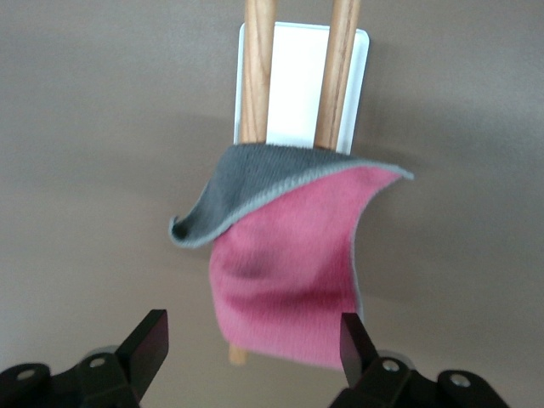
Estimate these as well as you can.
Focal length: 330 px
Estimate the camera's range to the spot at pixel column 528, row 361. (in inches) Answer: Looks like 14.3 in.
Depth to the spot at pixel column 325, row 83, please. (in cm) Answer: Somewhere near 19.4 cm.
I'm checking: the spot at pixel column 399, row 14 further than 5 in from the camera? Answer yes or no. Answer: Yes
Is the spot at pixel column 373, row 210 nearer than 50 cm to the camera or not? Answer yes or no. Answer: Yes
